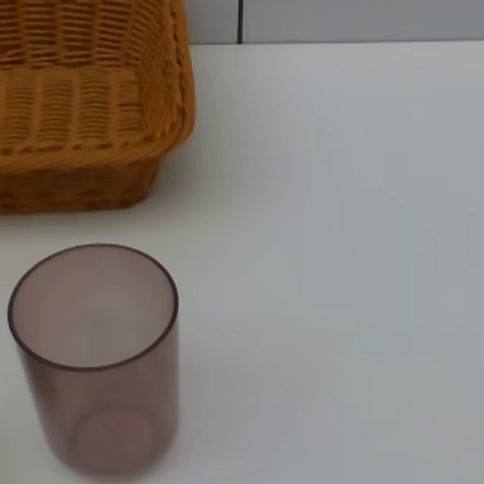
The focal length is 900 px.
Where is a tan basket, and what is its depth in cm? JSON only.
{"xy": [8, 90], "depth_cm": 64.6}
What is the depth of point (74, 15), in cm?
63.7
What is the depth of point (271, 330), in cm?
49.2
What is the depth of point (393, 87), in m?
0.658
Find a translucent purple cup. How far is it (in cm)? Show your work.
Position in the image: (92, 313)
Opposite edges: (92, 244), (92, 474)
Apparent size = 474 - 244 = 230 px
Actual size: about 10.6 cm
Distance = focal length * actual size / apparent size = 900 * 10.6 / 230 = 41.5 cm
